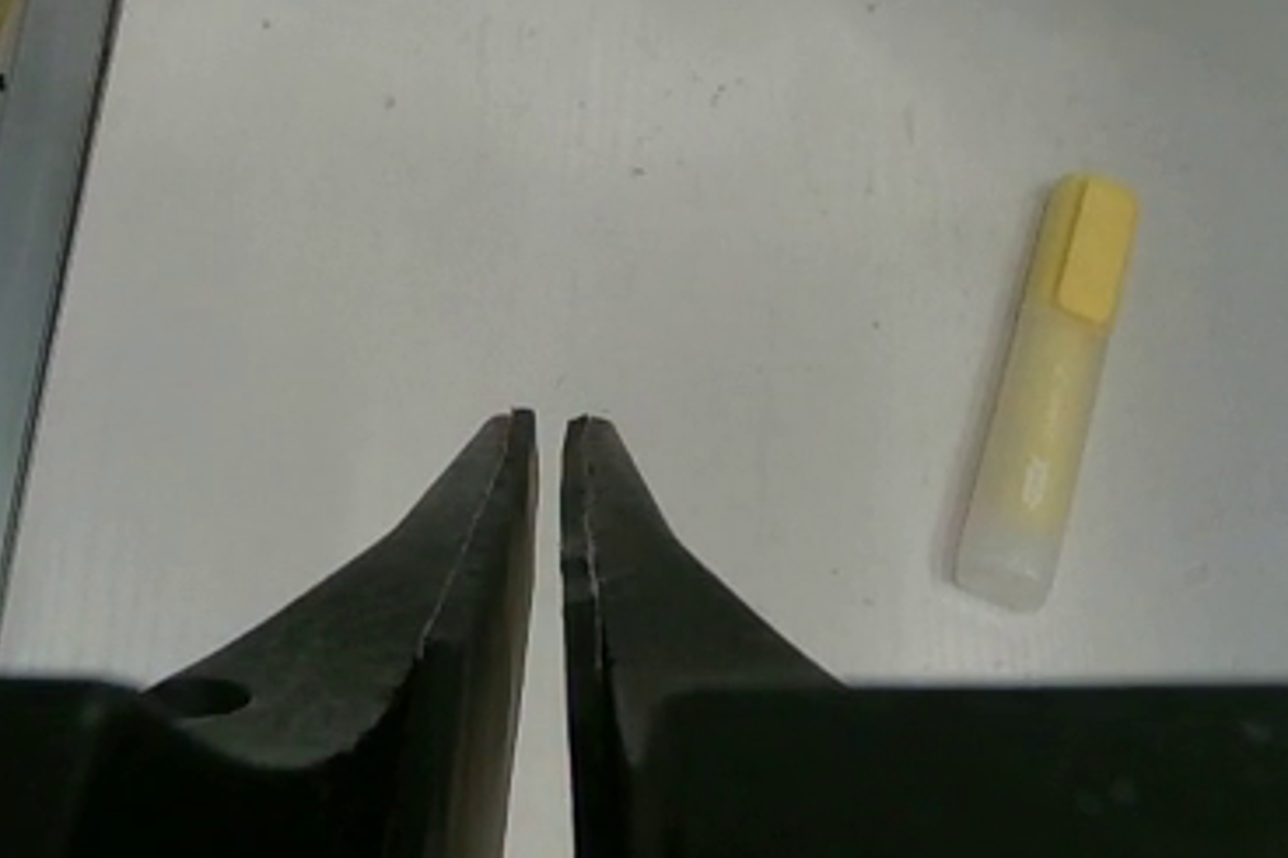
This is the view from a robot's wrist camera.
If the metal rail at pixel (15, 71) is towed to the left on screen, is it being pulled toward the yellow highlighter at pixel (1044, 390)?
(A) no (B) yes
(A)
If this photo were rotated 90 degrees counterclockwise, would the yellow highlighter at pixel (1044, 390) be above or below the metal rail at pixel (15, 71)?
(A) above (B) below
(A)
